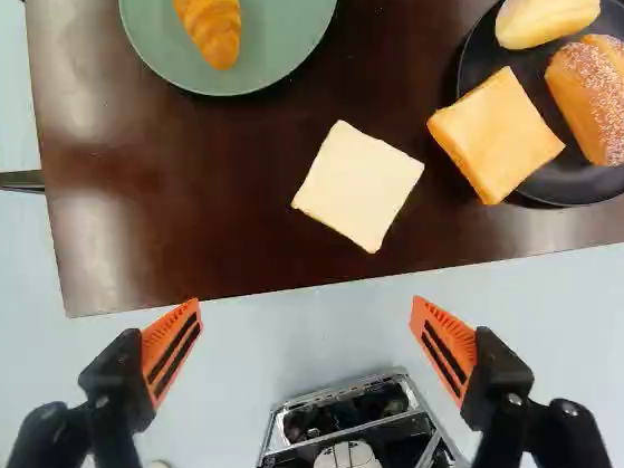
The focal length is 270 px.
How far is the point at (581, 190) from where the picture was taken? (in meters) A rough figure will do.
0.30 metres
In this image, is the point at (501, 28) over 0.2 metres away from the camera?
yes
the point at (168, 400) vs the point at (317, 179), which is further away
the point at (168, 400)
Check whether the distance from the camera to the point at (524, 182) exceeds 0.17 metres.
yes
